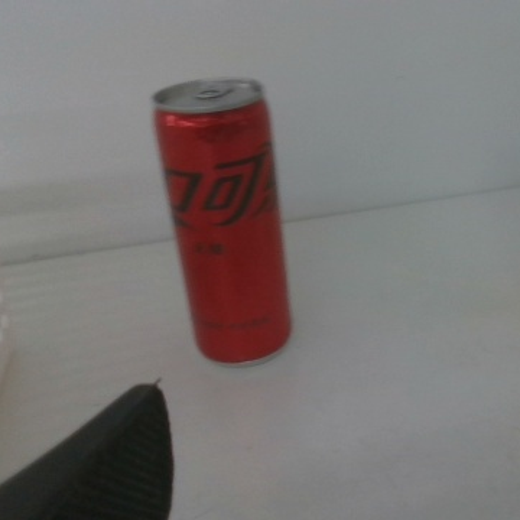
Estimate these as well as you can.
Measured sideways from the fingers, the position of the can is 2.5 inches to the left.
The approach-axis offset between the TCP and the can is 8.2 inches.
